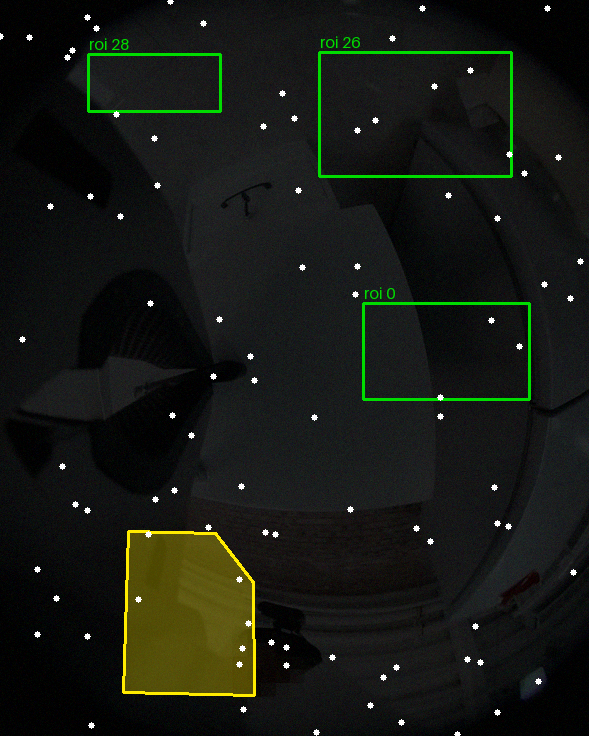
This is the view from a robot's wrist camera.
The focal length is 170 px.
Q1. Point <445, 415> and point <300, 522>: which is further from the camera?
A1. Point <300, 522>.

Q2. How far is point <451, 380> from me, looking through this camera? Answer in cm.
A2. 41.6 cm.

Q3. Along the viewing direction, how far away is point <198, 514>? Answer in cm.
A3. 101.5 cm.

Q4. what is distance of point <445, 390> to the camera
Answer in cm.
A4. 45.5 cm.

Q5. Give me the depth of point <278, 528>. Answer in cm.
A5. 86.0 cm.

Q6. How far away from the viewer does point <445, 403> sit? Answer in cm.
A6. 46.0 cm.

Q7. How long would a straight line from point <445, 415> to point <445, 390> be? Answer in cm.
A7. 8.7 cm.

